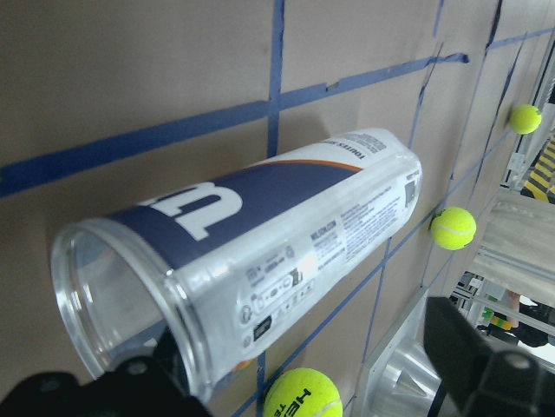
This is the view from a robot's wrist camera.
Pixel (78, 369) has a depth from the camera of 181 mm.
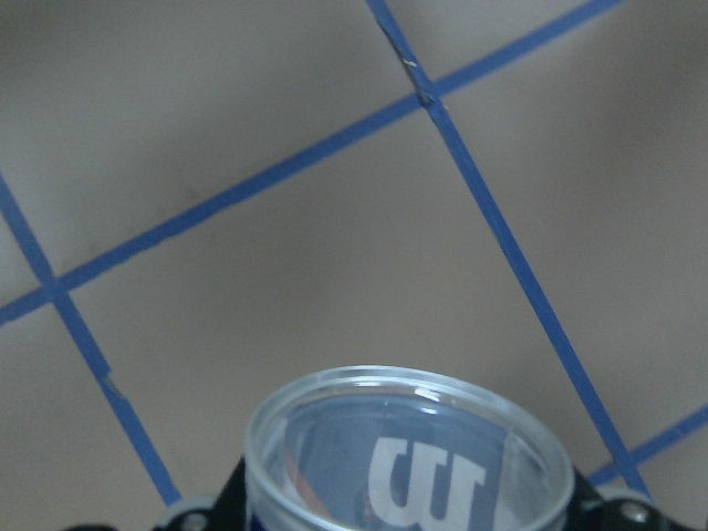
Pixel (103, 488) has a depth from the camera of 286 mm.
